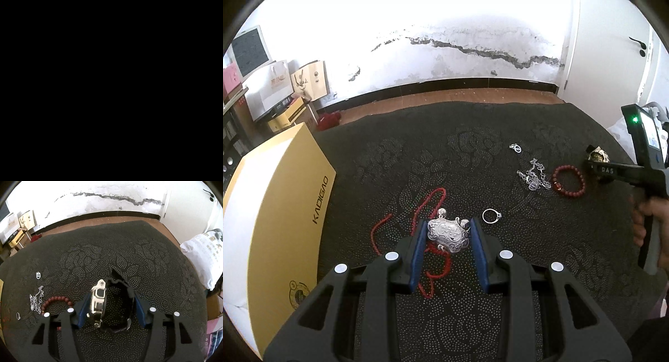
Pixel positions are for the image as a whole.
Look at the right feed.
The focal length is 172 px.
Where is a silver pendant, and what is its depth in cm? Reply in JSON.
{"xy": [448, 235], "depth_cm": 11.1}
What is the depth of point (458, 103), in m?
0.352
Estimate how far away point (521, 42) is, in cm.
102.6
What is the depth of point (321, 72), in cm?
91.0
